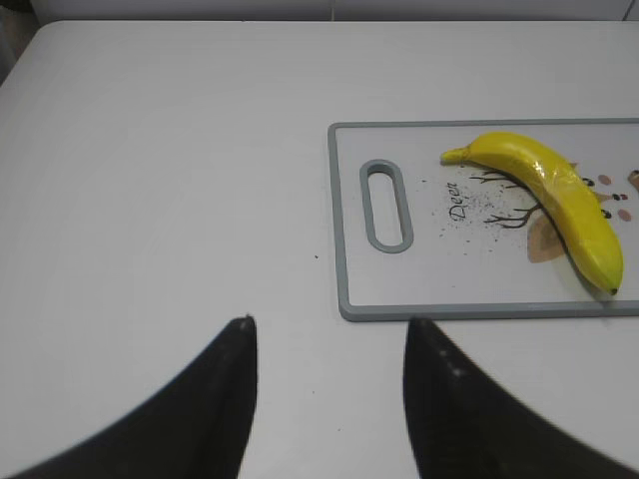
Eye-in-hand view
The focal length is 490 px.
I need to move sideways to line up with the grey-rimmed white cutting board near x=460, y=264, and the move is 10.8 cm right.
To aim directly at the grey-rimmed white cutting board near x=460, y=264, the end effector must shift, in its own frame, down.
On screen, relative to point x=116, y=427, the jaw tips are higher.
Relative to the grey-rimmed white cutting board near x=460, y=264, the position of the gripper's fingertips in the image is lower.
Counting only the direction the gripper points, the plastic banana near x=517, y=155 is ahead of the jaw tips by 33.4 cm.
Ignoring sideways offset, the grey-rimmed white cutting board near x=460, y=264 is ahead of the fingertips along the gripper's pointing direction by 25.9 cm.
